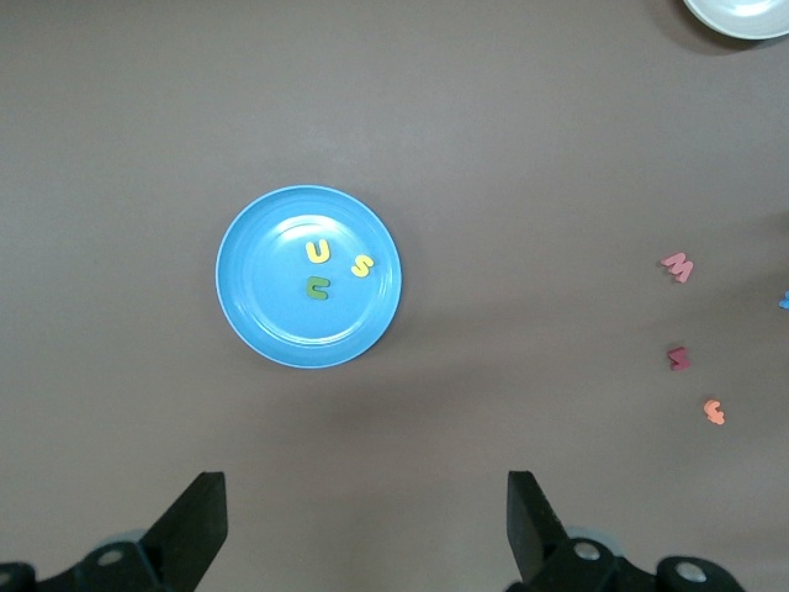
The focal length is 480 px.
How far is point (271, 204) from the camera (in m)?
0.506
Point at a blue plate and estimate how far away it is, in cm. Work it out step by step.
Position in the image: (308, 262)
Edge pixels: (226, 235), (391, 318)
Span in the image = sqrt((391 - 226)**2 + (318 - 235)**2) = 185 px
True span ~ 19.6 cm
Distance = focal length * true span / span in the image = 480 * 19.6 / 185 = 50.9 cm
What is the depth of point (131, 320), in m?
0.533
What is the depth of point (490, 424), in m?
0.573
